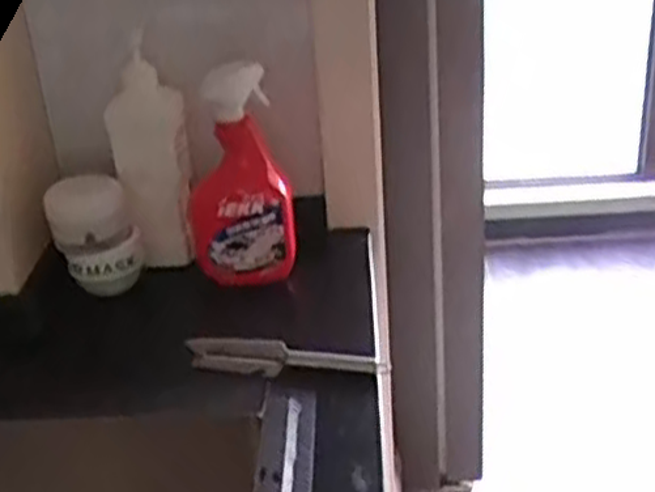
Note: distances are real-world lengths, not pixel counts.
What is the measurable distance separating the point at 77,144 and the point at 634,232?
4.901 ft

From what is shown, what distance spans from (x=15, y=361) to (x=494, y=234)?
55.49 inches

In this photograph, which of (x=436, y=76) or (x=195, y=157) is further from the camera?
(x=436, y=76)

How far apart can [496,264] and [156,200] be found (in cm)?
146.1

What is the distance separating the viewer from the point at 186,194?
1039mm

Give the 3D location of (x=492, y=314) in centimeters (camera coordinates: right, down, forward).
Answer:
(45.0, 18.7, 250.4)

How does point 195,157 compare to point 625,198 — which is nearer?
point 195,157

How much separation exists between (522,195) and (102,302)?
123.2 cm

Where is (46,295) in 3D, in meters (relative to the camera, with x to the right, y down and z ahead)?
(-0.310, 0.054, 0.994)

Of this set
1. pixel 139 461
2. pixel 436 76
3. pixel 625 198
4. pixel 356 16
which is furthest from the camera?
pixel 625 198

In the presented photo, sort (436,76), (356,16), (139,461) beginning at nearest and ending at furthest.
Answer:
1. (139,461)
2. (356,16)
3. (436,76)

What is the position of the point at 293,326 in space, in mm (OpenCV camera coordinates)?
(-40, 94, 1064)

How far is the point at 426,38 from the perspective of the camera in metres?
1.314

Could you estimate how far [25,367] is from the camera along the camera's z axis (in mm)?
1022

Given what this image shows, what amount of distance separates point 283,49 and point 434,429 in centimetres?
81.6

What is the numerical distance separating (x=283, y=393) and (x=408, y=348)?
0.717 metres

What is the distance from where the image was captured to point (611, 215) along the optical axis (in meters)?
2.093

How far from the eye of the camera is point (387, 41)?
1.407m

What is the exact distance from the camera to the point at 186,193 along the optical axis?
1.043 m

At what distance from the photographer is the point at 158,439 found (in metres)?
0.851

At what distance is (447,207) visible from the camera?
57.74 inches

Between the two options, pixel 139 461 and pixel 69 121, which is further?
pixel 69 121

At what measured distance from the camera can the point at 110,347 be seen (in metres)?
1.030
